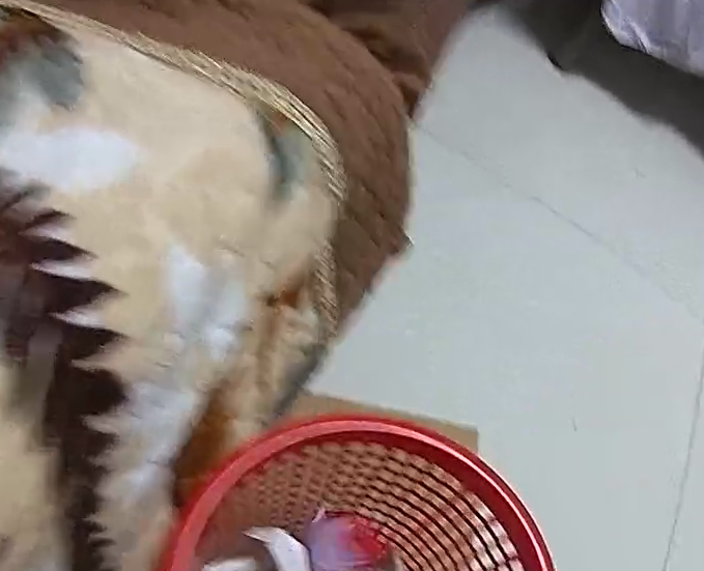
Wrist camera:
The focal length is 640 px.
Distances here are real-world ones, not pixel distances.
The direct distance between the point at (540, 154) and the point at (555, 26) works out to 72.9 cm.
Straight-line distance, the point at (550, 226) to the point at (632, 455): 41.6 cm.
Going straight from the point at (571, 424) to the point at (284, 225) covers 62.3 cm.
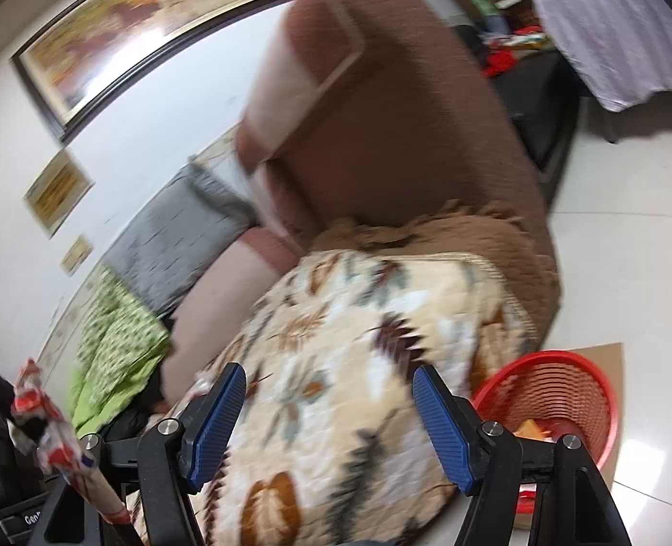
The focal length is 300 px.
The direct distance between the point at (370, 290) and the point at (340, 47) works out to 41.4 cm.
Straight-line distance, the point at (239, 490) to the point at (173, 256): 87.2 cm.
Going straight from the point at (423, 186) to the point at (419, 488) covers 51.5 cm.
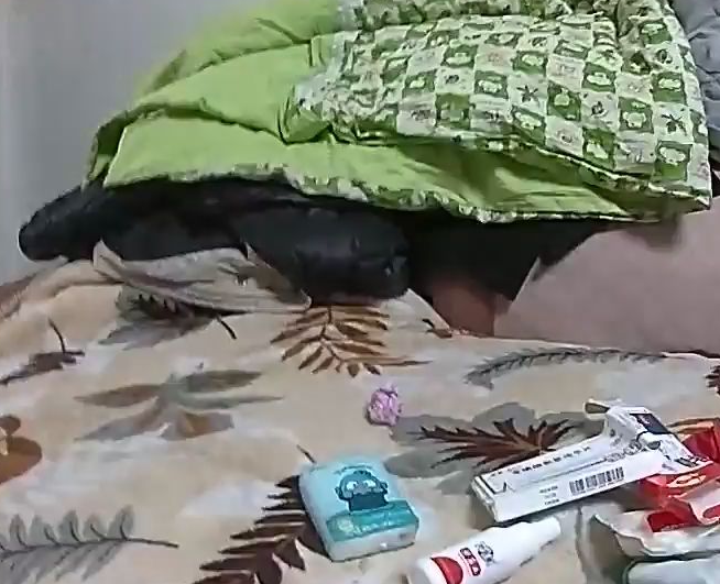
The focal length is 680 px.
The direct distance between the point at (679, 23) and the point at (48, 232) works out to 79.0 cm.
Straight-line distance, the point at (709, 503) to the point at (219, 542): 28.8 cm.
Going straight from the point at (564, 505) to the point at (453, 557) covers 10.2 cm.
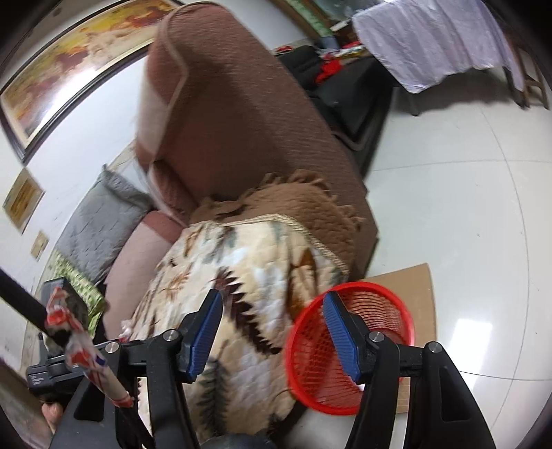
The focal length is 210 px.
The direct distance between the point at (360, 368) and the point at (231, 149) works out to 53.1 cm.
Straight-line distance, the point at (246, 290) to the point at (349, 297): 17.4 cm.
Going straight from the point at (201, 152) to the point at (326, 335) covers 60.8 cm.
